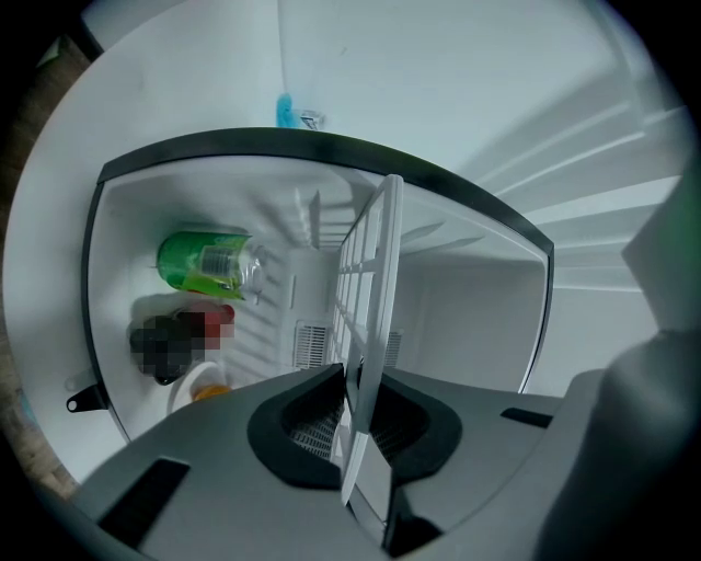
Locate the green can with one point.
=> <203, 264>
